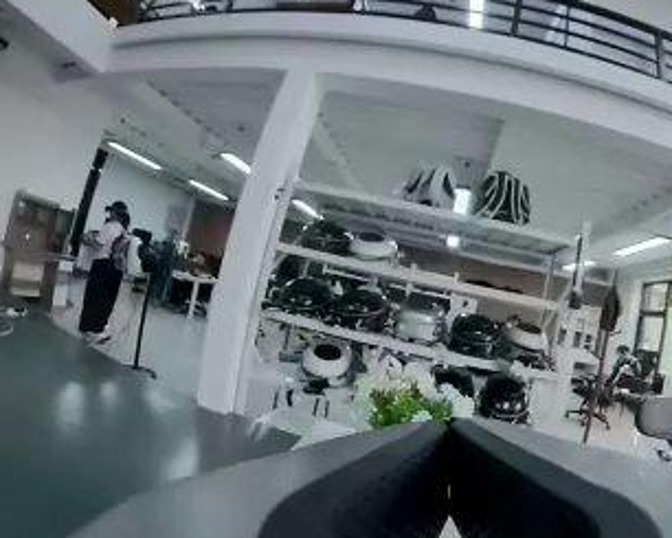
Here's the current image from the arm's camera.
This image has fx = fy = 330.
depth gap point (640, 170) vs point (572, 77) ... 0.4 m
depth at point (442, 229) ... 2.3 m
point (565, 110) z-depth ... 1.6 m
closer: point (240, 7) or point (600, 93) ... Point (600, 93)
